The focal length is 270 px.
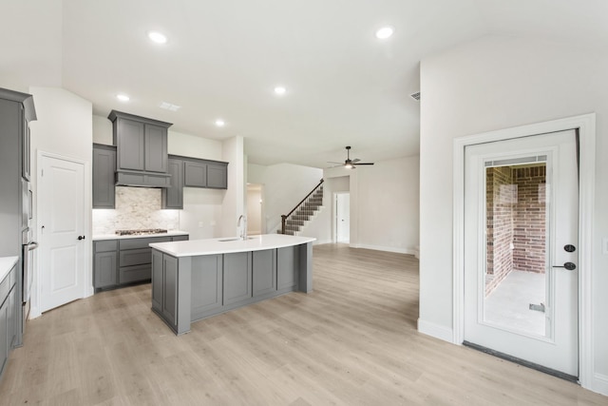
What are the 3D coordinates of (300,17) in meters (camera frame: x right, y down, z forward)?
(-0.03, -1.64, 2.34)

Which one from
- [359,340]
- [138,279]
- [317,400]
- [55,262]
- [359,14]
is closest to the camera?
[317,400]

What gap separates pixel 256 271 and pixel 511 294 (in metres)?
2.99

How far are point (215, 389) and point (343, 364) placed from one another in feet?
3.56

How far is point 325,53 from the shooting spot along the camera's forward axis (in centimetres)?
290

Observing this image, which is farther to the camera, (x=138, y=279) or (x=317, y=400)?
(x=138, y=279)

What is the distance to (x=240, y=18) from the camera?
7.73 ft

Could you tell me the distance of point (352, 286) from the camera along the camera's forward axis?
4.72 meters

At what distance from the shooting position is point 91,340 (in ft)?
9.11

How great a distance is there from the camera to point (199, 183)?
18.8 ft

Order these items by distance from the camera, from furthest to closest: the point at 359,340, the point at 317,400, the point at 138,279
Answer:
the point at 138,279 → the point at 359,340 → the point at 317,400

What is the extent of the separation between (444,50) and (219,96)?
2973mm

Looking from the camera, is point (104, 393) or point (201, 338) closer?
point (104, 393)

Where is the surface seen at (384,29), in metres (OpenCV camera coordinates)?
(0.75, -1.62, 2.47)

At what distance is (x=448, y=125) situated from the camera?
2.77m

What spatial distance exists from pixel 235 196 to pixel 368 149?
12.7 feet

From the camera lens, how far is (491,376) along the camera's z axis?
7.20 ft

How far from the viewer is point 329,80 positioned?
11.4 ft

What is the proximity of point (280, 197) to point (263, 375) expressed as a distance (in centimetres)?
858

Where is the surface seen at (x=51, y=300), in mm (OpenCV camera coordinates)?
(-3424, 1328, 3598)

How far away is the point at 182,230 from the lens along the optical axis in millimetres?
5766

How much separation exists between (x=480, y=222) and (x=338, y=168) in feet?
24.8

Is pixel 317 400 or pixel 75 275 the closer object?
pixel 317 400
